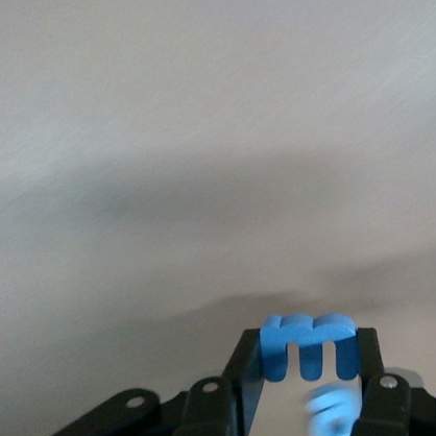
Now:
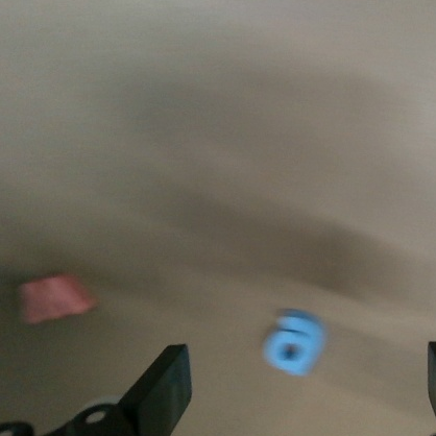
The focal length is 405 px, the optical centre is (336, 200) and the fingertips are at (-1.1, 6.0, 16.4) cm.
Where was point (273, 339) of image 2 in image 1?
[316, 422]
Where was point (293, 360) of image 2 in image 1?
[343, 433]
